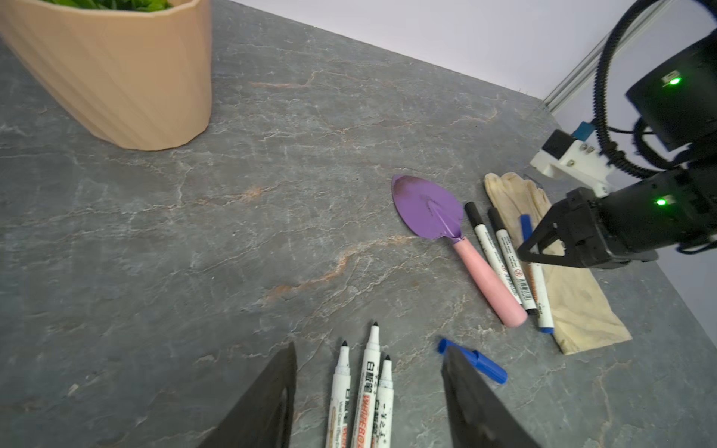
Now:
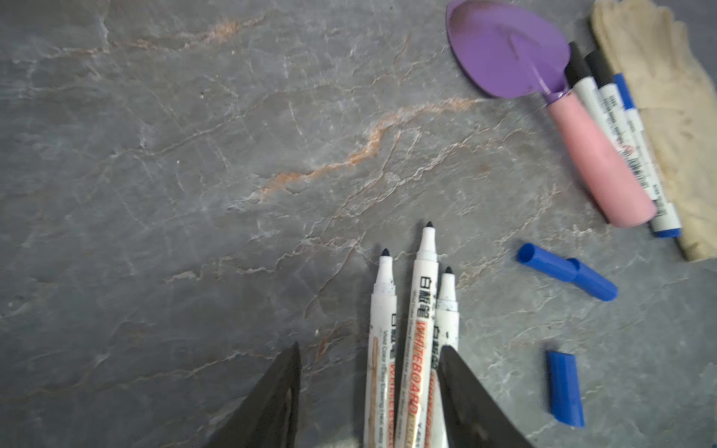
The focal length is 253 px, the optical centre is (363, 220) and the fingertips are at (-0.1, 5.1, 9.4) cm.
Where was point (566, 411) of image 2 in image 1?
out of view
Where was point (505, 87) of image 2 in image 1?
[425, 232]
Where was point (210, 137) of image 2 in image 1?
[235, 261]
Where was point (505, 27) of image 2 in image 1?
[425, 196]
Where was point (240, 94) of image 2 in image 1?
[258, 233]
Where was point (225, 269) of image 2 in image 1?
[234, 354]
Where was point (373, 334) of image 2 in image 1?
[332, 404]
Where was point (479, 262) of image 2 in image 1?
[411, 352]
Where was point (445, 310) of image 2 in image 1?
[383, 387]
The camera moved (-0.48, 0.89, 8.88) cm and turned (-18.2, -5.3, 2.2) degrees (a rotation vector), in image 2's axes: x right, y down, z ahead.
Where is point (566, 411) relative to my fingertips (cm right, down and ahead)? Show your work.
Match in image 1: out of view, so can't triangulate
Depth by eye ≈ 14.2 cm
Right of the camera ≈ 11.4 cm
Down from the camera ≈ 10.1 cm
From the fingertips = (right, down, depth) - fingertips = (11.4, 10.1, 14.2) - (-0.1, 5.1, 9.4) = (11.5, 5.0, 4.8) cm
Would the fingertips close on that exact spot? no
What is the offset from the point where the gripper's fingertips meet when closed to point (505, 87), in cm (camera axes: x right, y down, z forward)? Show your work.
Match in image 1: (425, 232)
Lens distortion: small, but non-square pixels can throw off triangulation
Depth by eye ≈ 18.0 cm
Right of the camera ≈ 10.2 cm
Down from the camera ≈ -8.9 cm
From the fingertips = (right, down, depth) - fingertips = (10.2, -8.9, 18.0) - (-0.1, 5.1, 9.4) = (10.3, -14.0, 8.6) cm
Would the fingertips close on that exact spot? no
